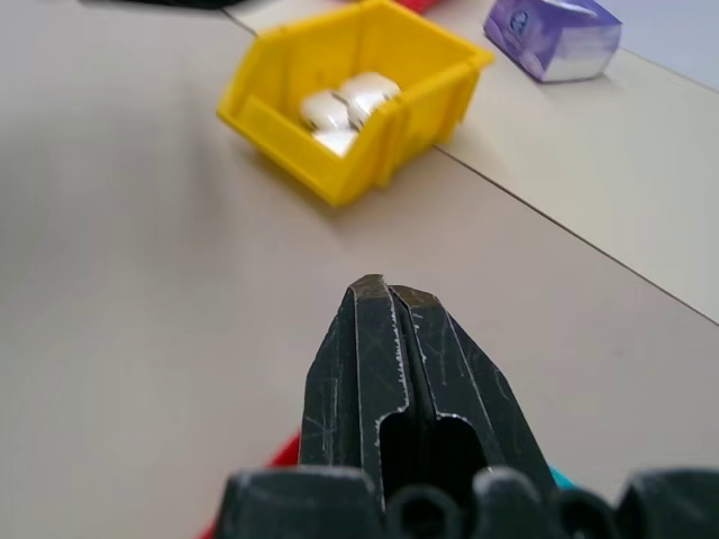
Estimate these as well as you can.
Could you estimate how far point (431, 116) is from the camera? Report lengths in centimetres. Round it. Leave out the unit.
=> 31
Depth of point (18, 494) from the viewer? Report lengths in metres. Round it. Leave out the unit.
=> 0.17
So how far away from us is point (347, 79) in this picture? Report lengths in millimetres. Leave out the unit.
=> 370
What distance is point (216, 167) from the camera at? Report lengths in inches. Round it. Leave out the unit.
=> 12
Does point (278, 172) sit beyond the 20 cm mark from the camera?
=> yes
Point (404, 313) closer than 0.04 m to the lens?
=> no
